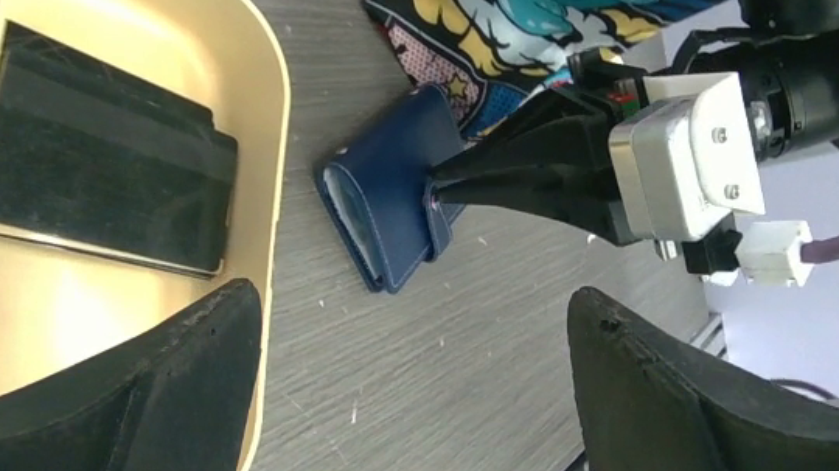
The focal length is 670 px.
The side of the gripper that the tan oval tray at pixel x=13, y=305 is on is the left.
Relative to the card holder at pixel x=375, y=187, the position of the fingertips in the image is lower.
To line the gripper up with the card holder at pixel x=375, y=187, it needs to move 2.0 cm to the left.
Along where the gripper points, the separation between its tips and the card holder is 13.5 cm.
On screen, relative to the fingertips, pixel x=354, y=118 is higher.
